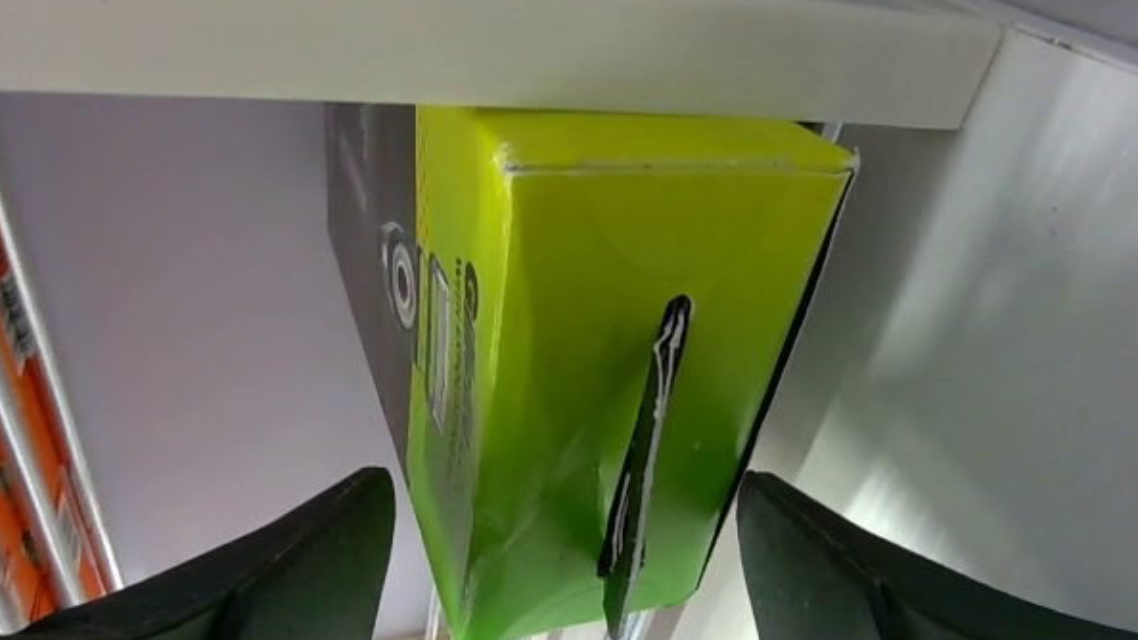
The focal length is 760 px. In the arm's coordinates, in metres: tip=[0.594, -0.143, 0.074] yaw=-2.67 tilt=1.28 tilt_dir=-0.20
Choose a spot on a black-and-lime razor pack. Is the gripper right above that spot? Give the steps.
Black-and-lime razor pack: pixel (589, 338)
Going straight down, the gripper lands at: (550, 468)
Gap right in the image ≈ 0.033 m
Gap up in the image ≈ 0.032 m
Image right, in the arm's axes = (cos(yaw), sin(yaw)) = (cos(-2.67), sin(-2.67)) = (-0.891, -0.454)
Image up, in the arm's axes = (-sin(yaw), cos(yaw)) = (0.454, -0.891)
Move = gap right × image right + gap up × image up = 0.033 × (-0.891, -0.454) + 0.032 × (0.454, -0.891) = (-0.015, -0.043) m
Target = tip + move = (0.594, -0.143) + (-0.015, -0.043) = (0.579, -0.186) m
Distance to move = √((-0.015)² + (-0.043)²) = 0.046 m
Lined up (within 0.02 m)? 0.046 ≥ 0.02, so no
